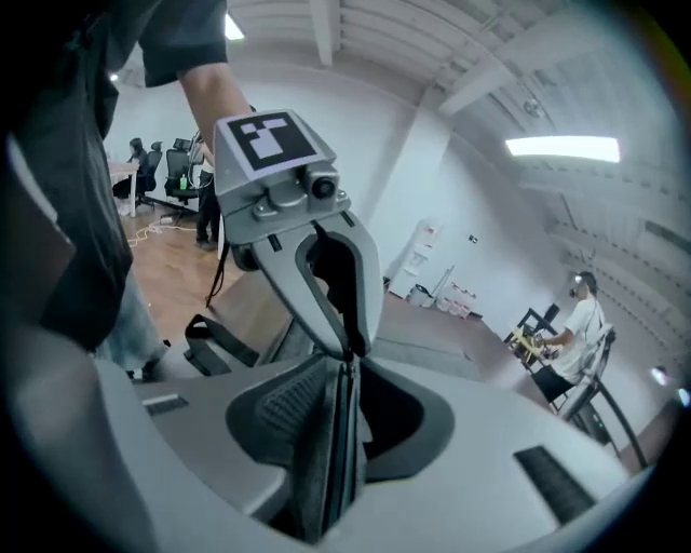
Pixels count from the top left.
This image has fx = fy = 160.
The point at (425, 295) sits 2.32 m from the camera.
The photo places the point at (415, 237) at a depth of 2.26 m.
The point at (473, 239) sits 2.31 m from the camera.
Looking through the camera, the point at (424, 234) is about 2.11 m away.
